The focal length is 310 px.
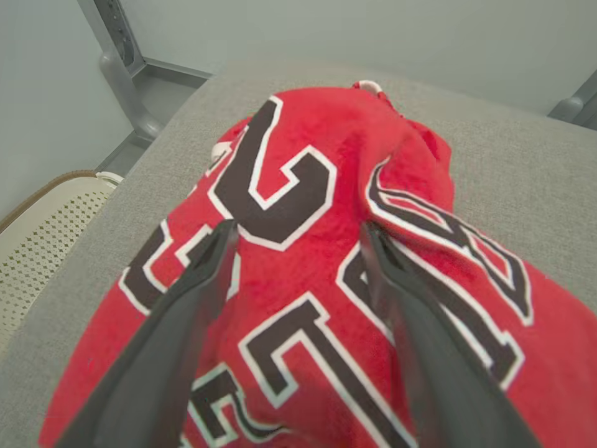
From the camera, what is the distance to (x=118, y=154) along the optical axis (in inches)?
26.09

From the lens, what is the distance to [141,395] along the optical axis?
0.055m

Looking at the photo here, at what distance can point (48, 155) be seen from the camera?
509 mm

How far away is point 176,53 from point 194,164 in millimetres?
629

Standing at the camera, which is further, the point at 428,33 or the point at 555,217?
the point at 428,33

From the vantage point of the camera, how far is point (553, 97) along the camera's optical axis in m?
0.536

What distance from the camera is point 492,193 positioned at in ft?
0.789

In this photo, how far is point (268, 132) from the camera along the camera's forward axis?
111 millimetres

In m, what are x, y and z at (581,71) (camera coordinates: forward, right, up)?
(0.485, 0.467, 0.251)

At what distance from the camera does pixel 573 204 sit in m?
0.240

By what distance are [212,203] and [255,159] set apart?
24 millimetres

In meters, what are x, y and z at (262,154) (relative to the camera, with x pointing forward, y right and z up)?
(0.109, -0.013, 0.025)

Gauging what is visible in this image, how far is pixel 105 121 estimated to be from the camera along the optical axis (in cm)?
59.3

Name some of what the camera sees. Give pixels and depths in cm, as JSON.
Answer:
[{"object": "grey metal frame post", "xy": [122, 74], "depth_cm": 55.9}]

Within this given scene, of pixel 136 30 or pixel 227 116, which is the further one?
pixel 136 30

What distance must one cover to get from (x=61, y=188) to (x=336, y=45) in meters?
0.573

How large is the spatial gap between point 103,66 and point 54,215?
0.283m

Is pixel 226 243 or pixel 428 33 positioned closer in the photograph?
pixel 226 243
